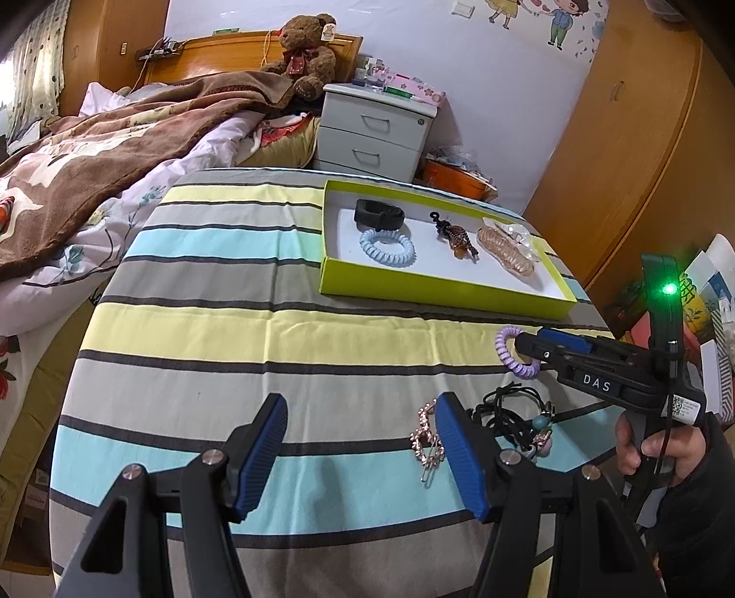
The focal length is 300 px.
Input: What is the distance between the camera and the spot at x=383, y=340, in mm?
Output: 212mm, roughly.
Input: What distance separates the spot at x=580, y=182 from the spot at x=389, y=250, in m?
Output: My estimate is 1.043m.
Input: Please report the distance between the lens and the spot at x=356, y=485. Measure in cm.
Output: It's about 13.6cm away.
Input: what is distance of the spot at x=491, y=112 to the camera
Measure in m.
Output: Close to 1.136m.
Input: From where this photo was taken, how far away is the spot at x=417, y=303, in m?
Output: It's 0.249m away.
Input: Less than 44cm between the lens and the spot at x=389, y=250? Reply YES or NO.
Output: YES
